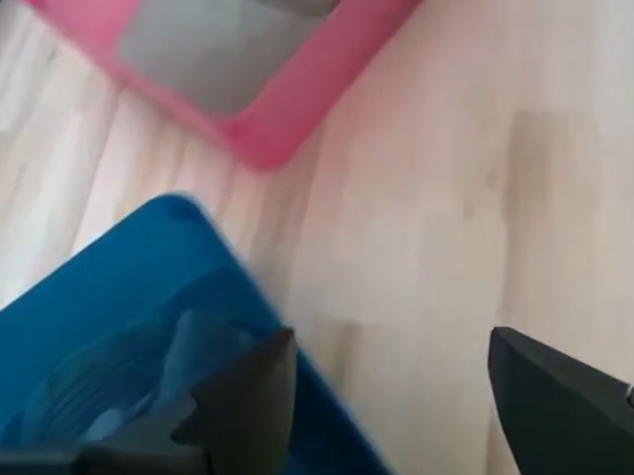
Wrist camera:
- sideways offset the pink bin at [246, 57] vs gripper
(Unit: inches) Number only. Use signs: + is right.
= -2.7
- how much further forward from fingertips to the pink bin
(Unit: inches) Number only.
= 7.9
